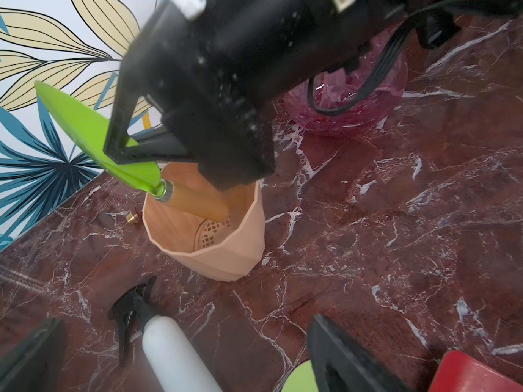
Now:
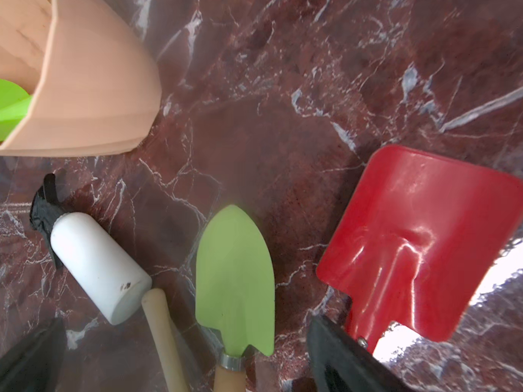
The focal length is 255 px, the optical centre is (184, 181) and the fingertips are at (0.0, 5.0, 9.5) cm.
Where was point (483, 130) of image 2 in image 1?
out of view
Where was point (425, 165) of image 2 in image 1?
[487, 375]
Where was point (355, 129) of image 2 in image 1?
[425, 330]
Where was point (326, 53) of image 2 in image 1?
[397, 268]
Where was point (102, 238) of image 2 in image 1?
[192, 350]
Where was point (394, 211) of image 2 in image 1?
out of view
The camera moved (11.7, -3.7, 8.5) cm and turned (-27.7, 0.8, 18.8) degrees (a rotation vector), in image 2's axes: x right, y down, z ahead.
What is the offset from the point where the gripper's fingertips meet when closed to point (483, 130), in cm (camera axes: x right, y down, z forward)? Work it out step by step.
Same point in image 1: out of view, so can't triangulate
Depth ≈ 13.9 cm
Right of the camera ≈ 16.3 cm
Down from the camera ≈ -2.6 cm
Offset = (right, down, depth) - fingertips = (16.3, -2.6, 13.9) - (0.0, 5.0, 9.5) = (16.3, -7.6, 4.4) cm
If I closed now, would that point be between the fingertips? no
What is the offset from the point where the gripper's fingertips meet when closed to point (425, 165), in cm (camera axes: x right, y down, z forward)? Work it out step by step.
Same point in image 1: (487, 375)
Lens distortion: small, but non-square pixels can throw off triangulation
Depth ≈ 14.0 cm
Right of the camera = (x - centre x) * depth / focal length = (425 - 184) * 14.0 / 255 = 13.2 cm
Down from the camera = (y - centre y) * depth / focal length = (165 - 181) * 14.0 / 255 = -0.9 cm
Offset = (right, down, depth) - fingertips = (13.2, -0.9, 14.0) - (0.0, 5.0, 9.5) = (13.2, -5.9, 4.5) cm
If I closed now, would that point be between the fingertips? no
